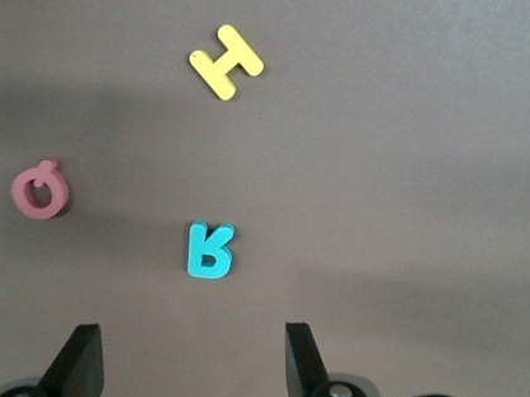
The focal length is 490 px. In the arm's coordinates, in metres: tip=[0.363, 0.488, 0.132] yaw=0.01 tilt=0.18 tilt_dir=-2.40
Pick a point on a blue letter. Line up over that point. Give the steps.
Blue letter: pixel (204, 247)
Spot straight below the gripper: (235, 212)
Offset right in the image ≈ -0.017 m
Offset up in the image ≈ -0.020 m
Image right, in the arm's axes = (cos(yaw), sin(yaw)) = (cos(0.01), sin(0.01)) = (1.000, 0.010)
Image up, in the arm's axes = (-sin(yaw), cos(yaw)) = (-0.010, 1.000)
Move = offset right * image right + offset up * image up = -0.017 * (1.000, 0.010) + (-0.020) * (-0.010, 1.000) = (-0.017, -0.020) m
Target = tip + move = (0.363, 0.488) + (-0.017, -0.020) = (0.346, 0.468) m
Length of the move = sqrt((-0.017)^2 + (-0.020)^2) = 0.026 m
Lined up before the move (within 0.02 m)? 0.026 >= 0.02, so no
